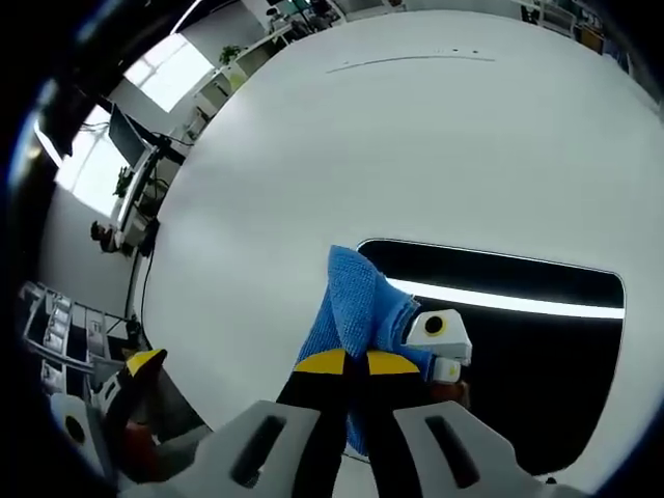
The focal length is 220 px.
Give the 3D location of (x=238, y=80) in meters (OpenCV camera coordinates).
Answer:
(-1.679, -2.693, 2.294)

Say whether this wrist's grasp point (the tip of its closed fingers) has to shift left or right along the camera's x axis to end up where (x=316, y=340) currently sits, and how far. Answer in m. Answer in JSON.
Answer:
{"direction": "left", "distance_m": 0.028}

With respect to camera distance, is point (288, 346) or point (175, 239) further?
point (175, 239)

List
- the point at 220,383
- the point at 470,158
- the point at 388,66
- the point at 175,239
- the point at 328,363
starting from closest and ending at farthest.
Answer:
the point at 328,363 → the point at 470,158 → the point at 220,383 → the point at 388,66 → the point at 175,239

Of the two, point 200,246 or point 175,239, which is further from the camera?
point 175,239

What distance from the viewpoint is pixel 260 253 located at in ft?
0.663

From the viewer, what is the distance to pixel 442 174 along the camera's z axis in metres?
0.157

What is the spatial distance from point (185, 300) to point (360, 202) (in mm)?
266

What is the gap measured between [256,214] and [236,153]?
17.8 cm

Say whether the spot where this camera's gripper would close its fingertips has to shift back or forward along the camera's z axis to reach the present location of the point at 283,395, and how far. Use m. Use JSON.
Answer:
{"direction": "back", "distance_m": 0.062}

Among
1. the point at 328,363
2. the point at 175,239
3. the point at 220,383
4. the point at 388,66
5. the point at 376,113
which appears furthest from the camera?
the point at 175,239

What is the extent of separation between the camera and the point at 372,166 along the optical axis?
0.185 meters

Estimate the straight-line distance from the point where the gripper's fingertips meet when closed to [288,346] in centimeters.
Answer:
6.7

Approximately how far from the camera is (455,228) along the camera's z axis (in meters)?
0.139

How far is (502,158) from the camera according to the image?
13.9 centimetres

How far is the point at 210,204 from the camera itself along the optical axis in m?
0.284

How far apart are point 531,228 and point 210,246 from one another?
1.113 ft

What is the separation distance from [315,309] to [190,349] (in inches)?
7.81

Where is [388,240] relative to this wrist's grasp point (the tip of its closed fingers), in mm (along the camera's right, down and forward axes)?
(19, -64, 25)

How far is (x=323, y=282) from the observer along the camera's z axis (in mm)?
166

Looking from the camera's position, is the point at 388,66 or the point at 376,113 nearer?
the point at 376,113

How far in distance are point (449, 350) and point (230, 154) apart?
0.409m

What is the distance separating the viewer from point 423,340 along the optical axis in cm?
10.8

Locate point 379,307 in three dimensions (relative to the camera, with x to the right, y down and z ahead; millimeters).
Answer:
(18, 30, 116)

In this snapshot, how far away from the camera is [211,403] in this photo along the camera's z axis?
0.169m

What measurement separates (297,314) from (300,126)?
24.2cm

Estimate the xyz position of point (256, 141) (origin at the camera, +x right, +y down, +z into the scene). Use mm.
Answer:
(-141, -176, 293)
